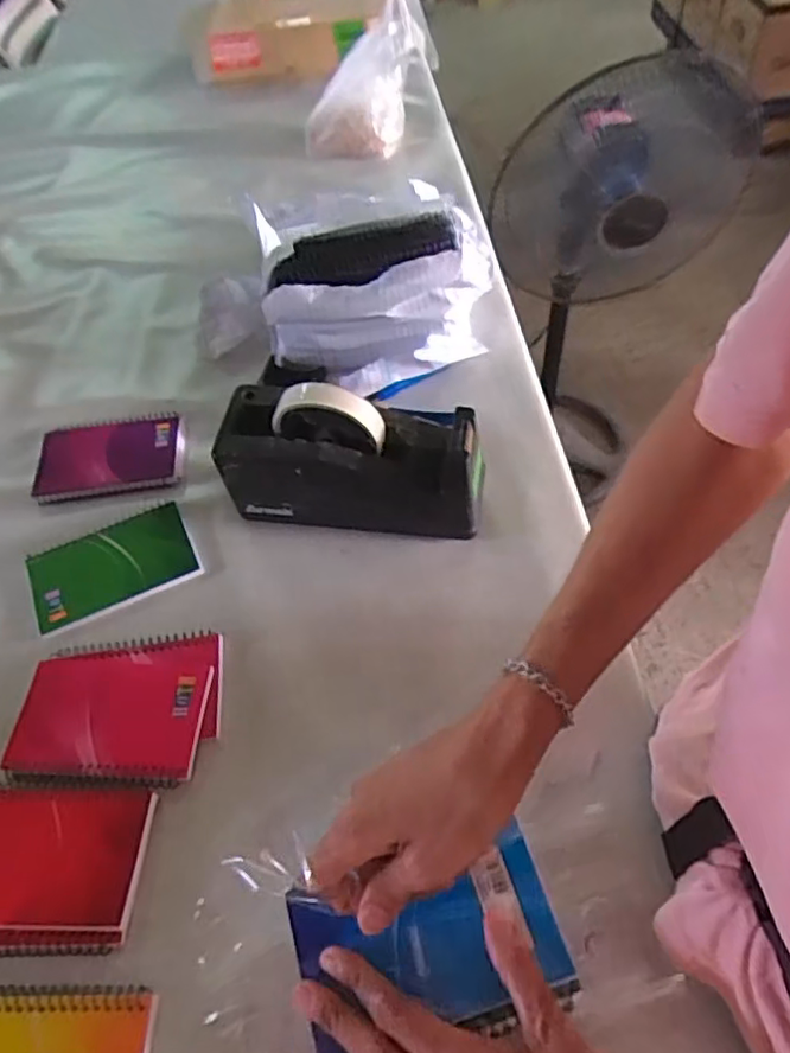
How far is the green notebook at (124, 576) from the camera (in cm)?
59.9
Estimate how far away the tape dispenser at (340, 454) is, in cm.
57.5
